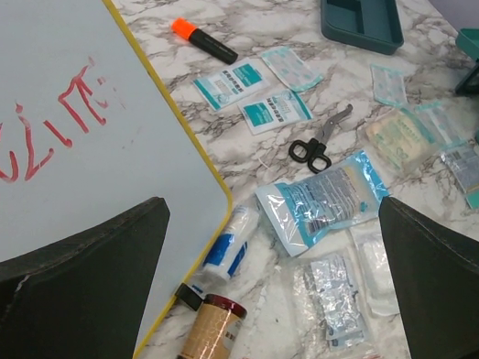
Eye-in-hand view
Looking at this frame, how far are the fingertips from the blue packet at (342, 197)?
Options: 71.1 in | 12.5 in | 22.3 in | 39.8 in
12.5 in

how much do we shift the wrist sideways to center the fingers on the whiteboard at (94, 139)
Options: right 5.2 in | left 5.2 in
left 5.2 in

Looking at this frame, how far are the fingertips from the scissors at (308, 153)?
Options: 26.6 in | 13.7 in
13.7 in

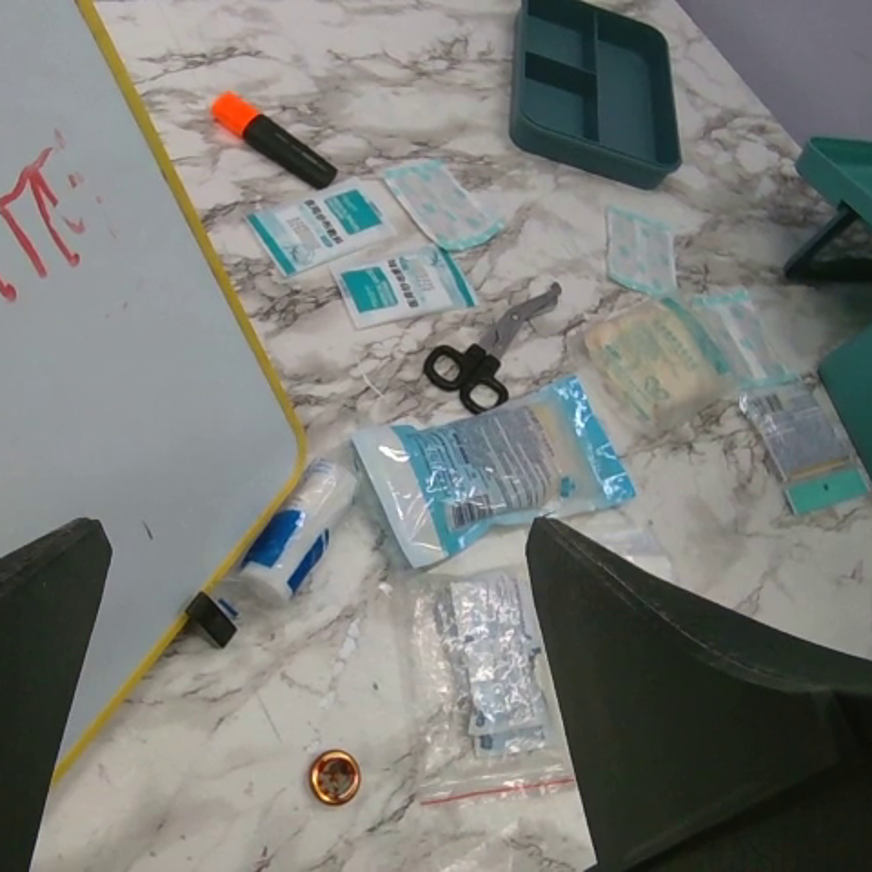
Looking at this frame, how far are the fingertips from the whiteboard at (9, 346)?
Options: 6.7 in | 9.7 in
6.7 in

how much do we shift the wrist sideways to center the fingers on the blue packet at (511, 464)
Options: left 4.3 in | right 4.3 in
right 4.3 in

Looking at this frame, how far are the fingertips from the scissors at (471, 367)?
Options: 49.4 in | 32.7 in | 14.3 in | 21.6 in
14.3 in

